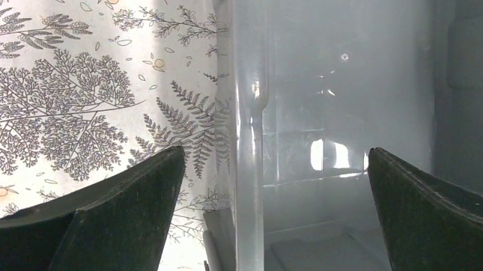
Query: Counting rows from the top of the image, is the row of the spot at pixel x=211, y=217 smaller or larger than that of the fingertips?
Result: larger
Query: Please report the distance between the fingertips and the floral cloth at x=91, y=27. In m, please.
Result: 0.209 metres
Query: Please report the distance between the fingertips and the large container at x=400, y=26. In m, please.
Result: 0.271 metres
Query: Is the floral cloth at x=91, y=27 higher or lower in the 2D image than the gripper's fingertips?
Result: higher
